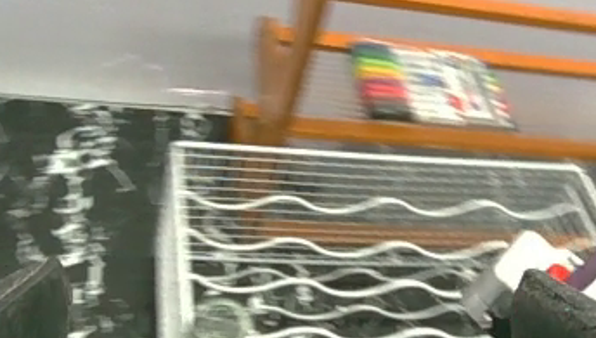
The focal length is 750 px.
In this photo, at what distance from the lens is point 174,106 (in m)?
0.830

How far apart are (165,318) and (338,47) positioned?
0.956 ft

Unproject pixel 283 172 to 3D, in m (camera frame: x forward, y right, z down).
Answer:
(0.648, -0.013, 0.003)

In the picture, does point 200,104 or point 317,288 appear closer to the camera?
point 317,288

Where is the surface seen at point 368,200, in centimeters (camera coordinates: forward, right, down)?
(67.4, 6.3, 2.8)

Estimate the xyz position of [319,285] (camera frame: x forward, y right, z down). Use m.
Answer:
(0.704, 0.020, 0.109)

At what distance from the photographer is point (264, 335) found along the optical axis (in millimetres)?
655

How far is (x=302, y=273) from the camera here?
0.711 meters

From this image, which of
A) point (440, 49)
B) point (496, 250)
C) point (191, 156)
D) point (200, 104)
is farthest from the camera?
point (200, 104)

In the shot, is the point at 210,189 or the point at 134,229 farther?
the point at 134,229

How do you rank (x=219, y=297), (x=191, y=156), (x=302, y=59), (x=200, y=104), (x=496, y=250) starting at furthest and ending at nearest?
(x=200, y=104), (x=496, y=250), (x=219, y=297), (x=191, y=156), (x=302, y=59)

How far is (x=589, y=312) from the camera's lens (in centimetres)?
11.2

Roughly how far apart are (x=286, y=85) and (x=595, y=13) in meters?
0.266

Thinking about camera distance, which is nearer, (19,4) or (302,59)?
(302,59)

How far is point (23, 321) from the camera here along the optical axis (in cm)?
12.5

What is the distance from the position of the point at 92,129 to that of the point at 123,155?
4.8cm

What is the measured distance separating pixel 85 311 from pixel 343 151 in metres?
0.257

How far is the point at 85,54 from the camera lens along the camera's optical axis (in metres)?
0.791

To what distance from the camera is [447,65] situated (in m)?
0.710

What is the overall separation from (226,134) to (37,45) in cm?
21.6

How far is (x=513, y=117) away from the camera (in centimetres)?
70.9

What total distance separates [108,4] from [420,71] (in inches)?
12.56

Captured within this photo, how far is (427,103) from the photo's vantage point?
66.7 centimetres
